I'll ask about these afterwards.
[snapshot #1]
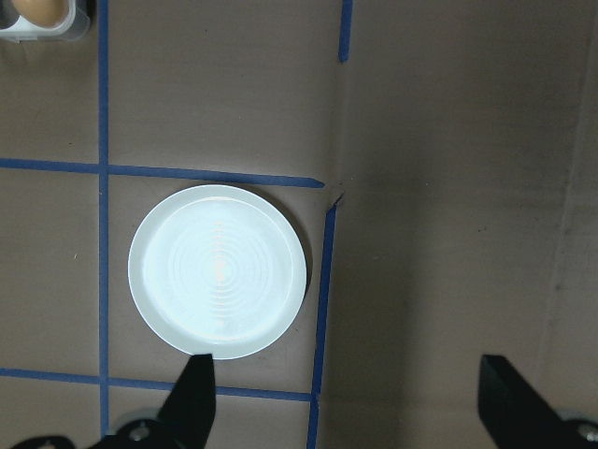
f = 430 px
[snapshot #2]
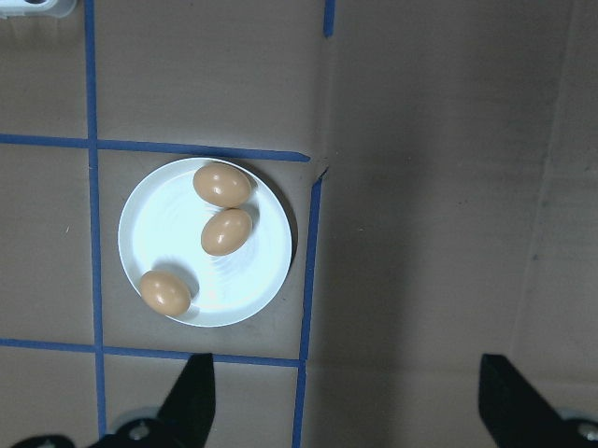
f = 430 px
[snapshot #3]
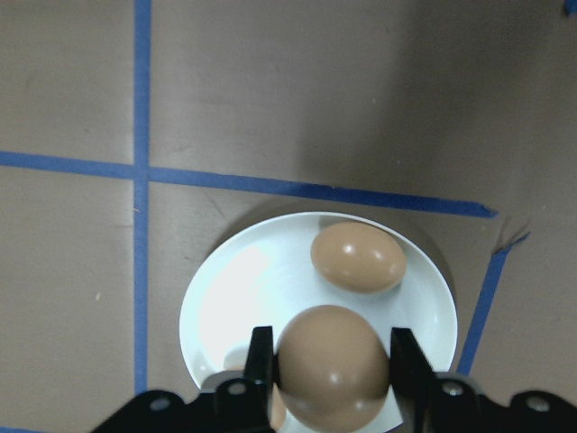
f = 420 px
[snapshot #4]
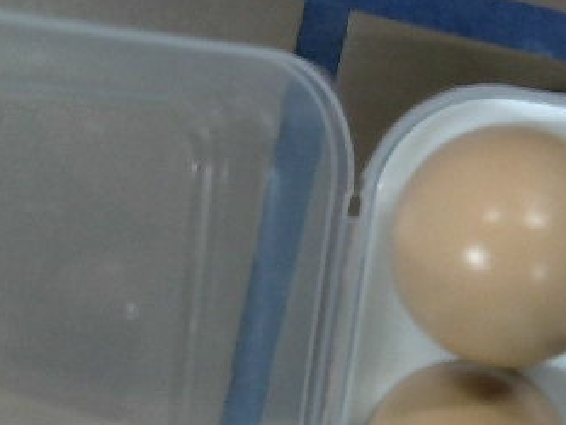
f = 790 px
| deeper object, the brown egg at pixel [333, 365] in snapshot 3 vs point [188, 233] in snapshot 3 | Point [188, 233] in snapshot 3 |
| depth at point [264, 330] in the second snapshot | 48 cm |
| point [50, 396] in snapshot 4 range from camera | 19 cm |
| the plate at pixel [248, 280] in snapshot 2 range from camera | 47 cm |
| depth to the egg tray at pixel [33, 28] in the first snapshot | 39 cm |
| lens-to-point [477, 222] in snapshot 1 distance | 44 cm |
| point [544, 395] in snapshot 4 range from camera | 14 cm |
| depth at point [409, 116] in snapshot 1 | 42 cm |
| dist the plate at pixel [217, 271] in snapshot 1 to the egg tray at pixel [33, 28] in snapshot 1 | 28 cm |
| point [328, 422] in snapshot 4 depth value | 15 cm |
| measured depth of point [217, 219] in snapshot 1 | 44 cm |
